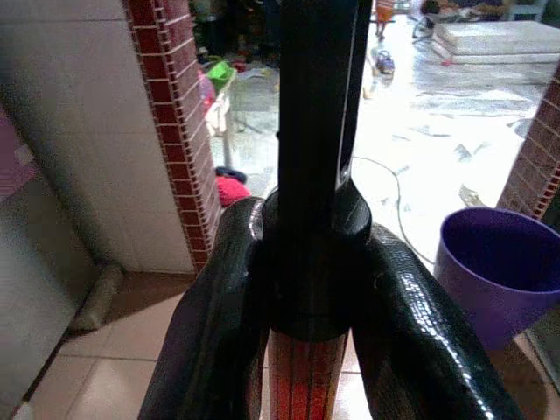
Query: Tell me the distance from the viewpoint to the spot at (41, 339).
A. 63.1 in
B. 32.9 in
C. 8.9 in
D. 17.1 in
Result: B. 32.9 in
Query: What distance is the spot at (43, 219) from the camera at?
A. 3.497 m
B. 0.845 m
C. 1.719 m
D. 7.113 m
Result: B. 0.845 m
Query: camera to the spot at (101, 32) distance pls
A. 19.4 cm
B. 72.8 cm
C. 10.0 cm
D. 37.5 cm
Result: B. 72.8 cm
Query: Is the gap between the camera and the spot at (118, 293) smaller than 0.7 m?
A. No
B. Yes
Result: A. No
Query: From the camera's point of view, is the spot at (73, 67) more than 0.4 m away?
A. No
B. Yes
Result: B. Yes
